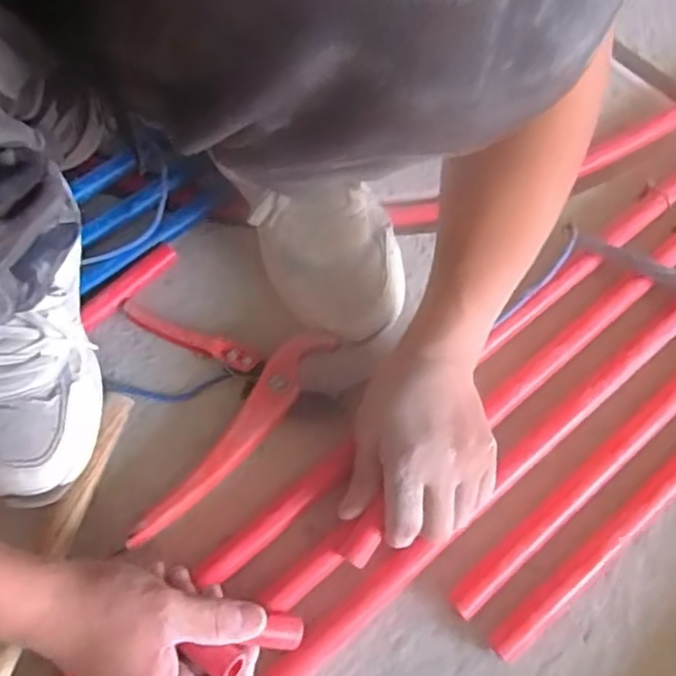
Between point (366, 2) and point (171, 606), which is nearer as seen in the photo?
point (366, 2)

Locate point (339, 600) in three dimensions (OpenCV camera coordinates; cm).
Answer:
(0.0, 17.9, 48.7)

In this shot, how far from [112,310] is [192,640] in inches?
10.97

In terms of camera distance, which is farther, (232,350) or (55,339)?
(232,350)

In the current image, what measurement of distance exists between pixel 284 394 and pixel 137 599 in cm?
18.6

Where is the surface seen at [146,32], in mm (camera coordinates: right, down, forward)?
(-61, -97, 213)

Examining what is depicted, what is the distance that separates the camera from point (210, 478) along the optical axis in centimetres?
51.1

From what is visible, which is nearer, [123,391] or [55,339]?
[55,339]

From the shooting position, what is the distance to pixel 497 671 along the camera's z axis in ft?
1.61

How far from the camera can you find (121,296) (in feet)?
1.92

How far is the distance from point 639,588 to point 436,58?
47.4cm

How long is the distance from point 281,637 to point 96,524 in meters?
0.16

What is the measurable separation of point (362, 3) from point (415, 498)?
1.191 feet

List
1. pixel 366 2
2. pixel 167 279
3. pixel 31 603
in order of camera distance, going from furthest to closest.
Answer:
1. pixel 167 279
2. pixel 31 603
3. pixel 366 2

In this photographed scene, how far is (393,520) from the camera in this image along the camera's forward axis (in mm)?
469

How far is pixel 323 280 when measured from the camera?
1.778 feet

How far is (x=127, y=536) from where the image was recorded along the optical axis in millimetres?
498

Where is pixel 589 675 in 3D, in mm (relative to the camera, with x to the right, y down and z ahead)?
(174, 233, 494)

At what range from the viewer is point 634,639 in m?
0.50

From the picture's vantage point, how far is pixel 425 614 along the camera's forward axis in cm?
50.6

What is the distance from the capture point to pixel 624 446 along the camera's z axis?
0.55 m

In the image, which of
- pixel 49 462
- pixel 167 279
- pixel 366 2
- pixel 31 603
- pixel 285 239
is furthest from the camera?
pixel 167 279

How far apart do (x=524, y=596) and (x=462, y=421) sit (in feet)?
0.44
